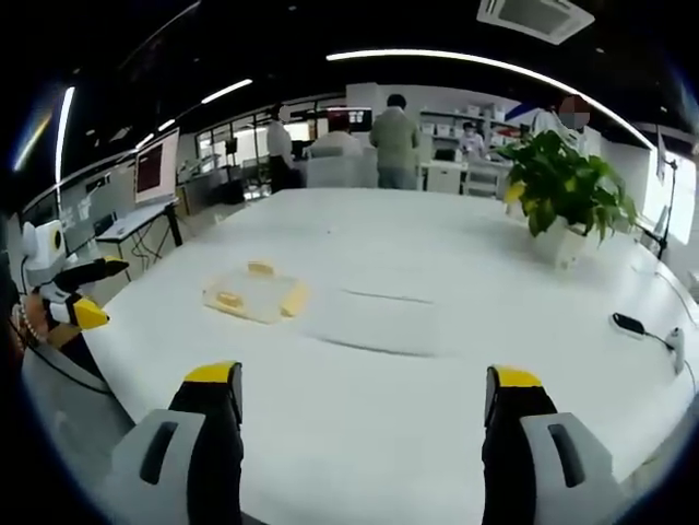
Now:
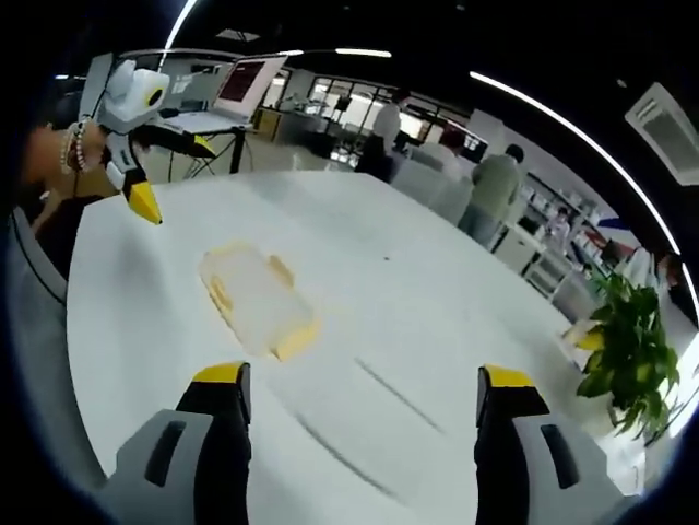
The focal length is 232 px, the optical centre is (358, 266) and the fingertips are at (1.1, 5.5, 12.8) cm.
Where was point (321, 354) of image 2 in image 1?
[317, 299]
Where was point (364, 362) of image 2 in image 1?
[351, 290]
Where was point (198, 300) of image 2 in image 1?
[214, 317]
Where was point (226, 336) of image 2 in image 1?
[247, 323]
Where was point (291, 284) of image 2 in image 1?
[272, 273]
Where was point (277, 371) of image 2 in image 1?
[295, 322]
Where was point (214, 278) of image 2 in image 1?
[220, 294]
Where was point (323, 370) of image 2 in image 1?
[324, 305]
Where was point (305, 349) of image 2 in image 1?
[304, 301]
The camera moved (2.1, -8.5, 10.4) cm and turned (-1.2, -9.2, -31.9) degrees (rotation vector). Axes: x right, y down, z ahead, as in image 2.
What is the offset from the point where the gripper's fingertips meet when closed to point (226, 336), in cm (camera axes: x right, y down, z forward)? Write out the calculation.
Match in image 1: (247, 323)
Lens distortion: too large to triangulate
Depth ≈ 22.5 cm
Right of the camera ≈ -15.0 cm
Down from the camera ≈ 7.9 cm
Offset = (right, down, depth) - fingertips = (-15.0, 7.9, 22.5) - (1.1, 5.5, 12.8) = (-16.1, 2.4, 9.7) cm
Between the fingers? no
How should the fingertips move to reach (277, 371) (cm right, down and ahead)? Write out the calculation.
Match in image 1: (295, 322)
Lens distortion: too large to triangulate
Depth ≈ 22.1 cm
Right of the camera ≈ -8.6 cm
Down from the camera ≈ 11.2 cm
Offset = (right, down, depth) - fingertips = (-8.6, 11.2, 22.1) - (1.1, 5.5, 12.8) = (-9.7, 5.7, 9.3) cm
Between the fingers? no
